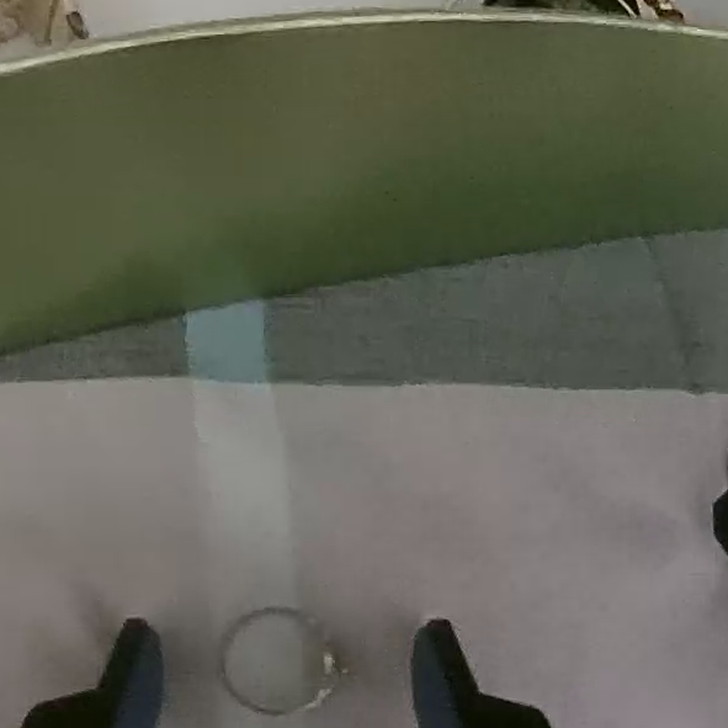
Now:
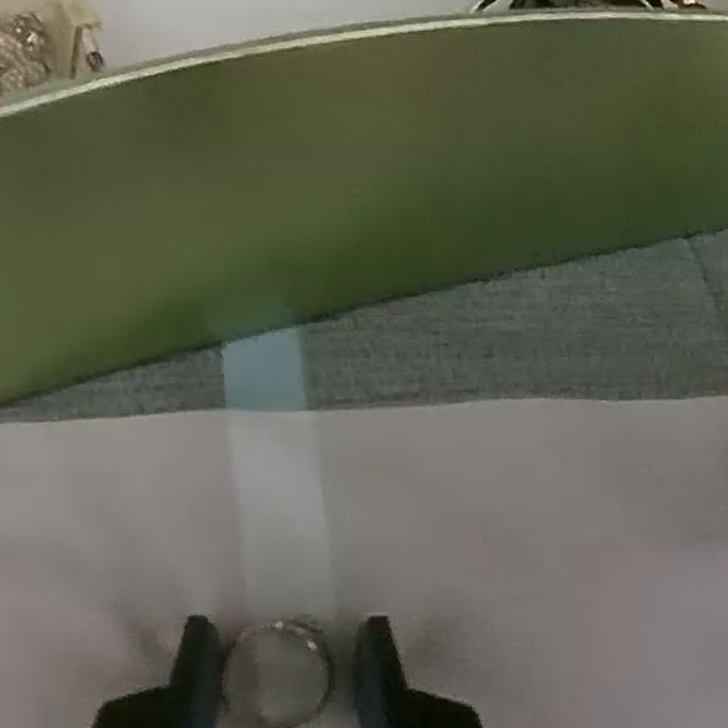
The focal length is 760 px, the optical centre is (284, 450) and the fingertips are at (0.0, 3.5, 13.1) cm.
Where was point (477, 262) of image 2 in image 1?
[441, 248]
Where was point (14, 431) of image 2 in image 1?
out of view
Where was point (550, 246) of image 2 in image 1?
[513, 237]
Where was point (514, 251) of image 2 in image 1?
[479, 240]
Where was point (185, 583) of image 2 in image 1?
[146, 562]
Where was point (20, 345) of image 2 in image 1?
out of view
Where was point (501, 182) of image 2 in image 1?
[472, 173]
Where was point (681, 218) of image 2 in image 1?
[642, 219]
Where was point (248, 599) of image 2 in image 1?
[210, 580]
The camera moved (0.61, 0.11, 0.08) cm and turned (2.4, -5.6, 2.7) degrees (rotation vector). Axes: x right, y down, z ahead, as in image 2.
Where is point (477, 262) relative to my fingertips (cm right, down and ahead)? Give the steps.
Same point in image 1: (441, 248)
Lens distortion: small
With the camera's turn undone = (441, 248) rotated by (-2.4, 5.6, -2.7) degrees = (509, 268)
Shift in x = 509 − 477 = 32 px
Pixels from centre = 509 − 284 = 225 px
Depth = (focal length × move right − pixels from centre × move ahead) / shift = (760 × 0.61 − 225 × 0.08) / 32 = (463.6 − 18) / 32 = 445.6 / 32 = 13.9 cm
Right of the camera ≈ 3.7 cm
Down from the camera ≈ -3.6 cm
From the fingertips = (right, down, depth) − fingertips = (3.7, -3.6, 13.9) − (0.0, 3.5, 13.1) = (3.7, -7.1, 0.8) cm
Between the fingers? no
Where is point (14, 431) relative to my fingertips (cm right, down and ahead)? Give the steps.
Same point in image 1: out of view, so can't triangulate
Depth by eye ≈ 13.5 cm
Right of the camera ≈ -5.0 cm
Down from the camera ≈ -0.3 cm
From the fingertips = (right, down, depth) − fingertips = (-5.0, -0.3, 13.5) − (0.0, 3.5, 13.1) = (-5.0, -3.8, 0.4) cm
Between the fingers? no
